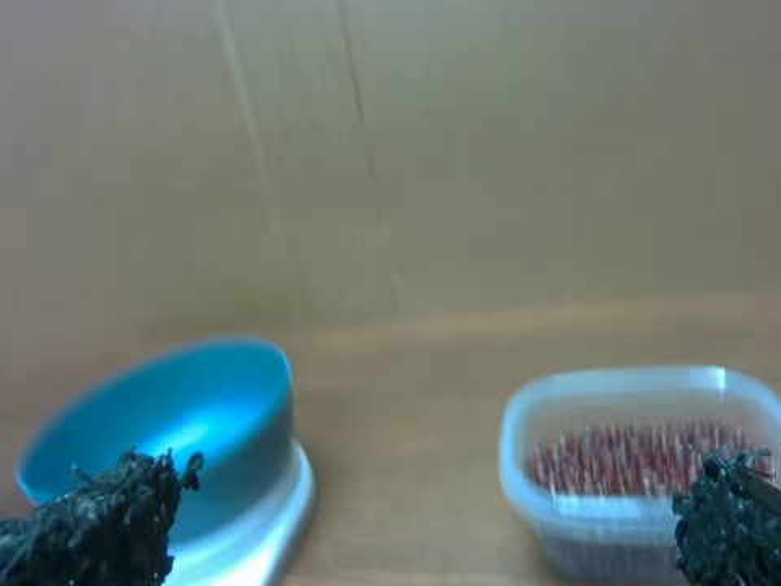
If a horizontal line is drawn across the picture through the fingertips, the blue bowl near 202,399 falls above it.
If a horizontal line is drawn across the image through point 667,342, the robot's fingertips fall below it.
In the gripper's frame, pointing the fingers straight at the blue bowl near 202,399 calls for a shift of 7.6 inches to the left and 7.4 inches down.
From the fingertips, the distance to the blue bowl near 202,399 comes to 15.3 inches.
